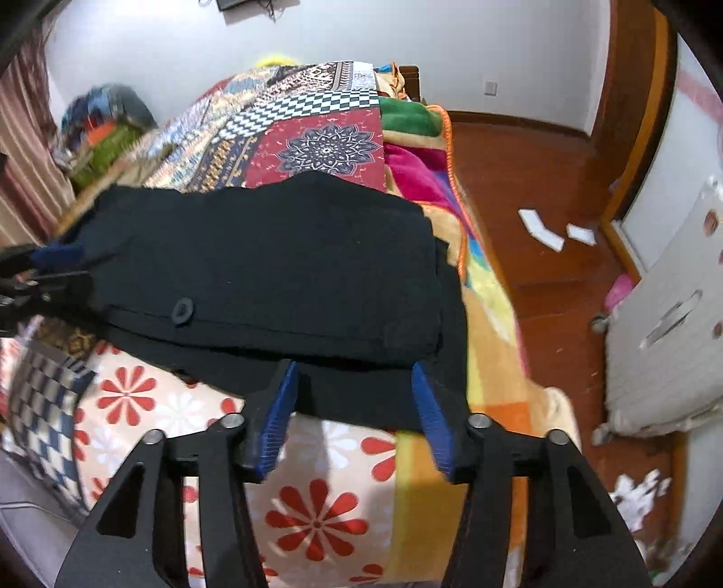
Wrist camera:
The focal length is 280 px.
Operator: If I'm looking through this camera, how far away is the surface at <131, 226>? Answer in inches. Answer in JSON.
Robot: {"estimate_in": 8}
Operator: Find the real distance, not the image one, between the pants at pixel <280, 263> and the wooden floor at pixel <533, 190>. Answer in inches. Answer in JSON.
Robot: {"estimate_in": 50}
Operator: What distance is the button at pixel <182, 311> from the camera at? Answer in inches. Answer in JSON.
Robot: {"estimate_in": 6}
